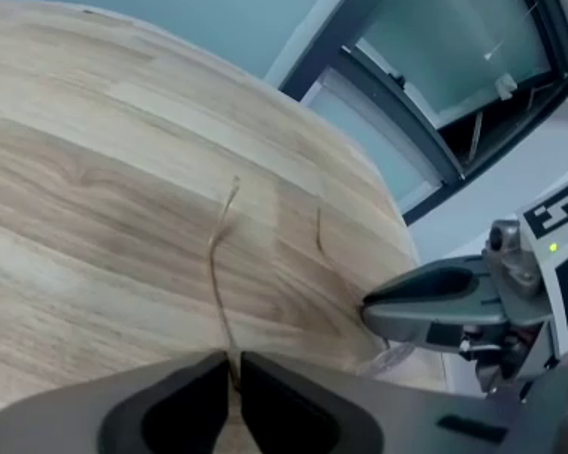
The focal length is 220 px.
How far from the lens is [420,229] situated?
1.102 metres

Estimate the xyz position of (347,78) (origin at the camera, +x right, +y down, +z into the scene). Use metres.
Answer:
(0.228, -0.493, 0.695)

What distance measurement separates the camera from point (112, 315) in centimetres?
7.8

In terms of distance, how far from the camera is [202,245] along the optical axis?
0.430 ft

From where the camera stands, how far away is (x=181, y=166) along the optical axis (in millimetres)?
158

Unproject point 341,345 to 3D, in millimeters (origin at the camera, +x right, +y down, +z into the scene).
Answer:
(46, 88, 158)

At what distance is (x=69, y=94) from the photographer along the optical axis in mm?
124

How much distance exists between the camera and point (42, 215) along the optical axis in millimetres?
75

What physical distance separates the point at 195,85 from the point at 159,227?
0.236 meters

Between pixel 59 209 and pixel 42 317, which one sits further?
pixel 59 209

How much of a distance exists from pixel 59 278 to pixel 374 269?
0.908 ft

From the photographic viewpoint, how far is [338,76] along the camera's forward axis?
0.721 meters

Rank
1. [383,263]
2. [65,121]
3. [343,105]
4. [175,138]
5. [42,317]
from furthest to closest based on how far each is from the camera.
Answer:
[343,105]
[383,263]
[175,138]
[65,121]
[42,317]

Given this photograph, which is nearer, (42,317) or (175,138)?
(42,317)

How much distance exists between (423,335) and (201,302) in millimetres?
148

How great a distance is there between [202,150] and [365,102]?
0.807m

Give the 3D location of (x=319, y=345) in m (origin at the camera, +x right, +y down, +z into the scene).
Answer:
(0.027, 0.081, 0.145)

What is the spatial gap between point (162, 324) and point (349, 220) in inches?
9.44

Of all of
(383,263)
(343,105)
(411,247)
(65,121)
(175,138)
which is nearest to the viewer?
(65,121)

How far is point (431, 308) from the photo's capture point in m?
0.143

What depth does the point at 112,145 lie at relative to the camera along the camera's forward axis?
0.418 feet

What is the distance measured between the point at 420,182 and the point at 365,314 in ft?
3.649

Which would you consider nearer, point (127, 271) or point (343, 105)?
point (127, 271)
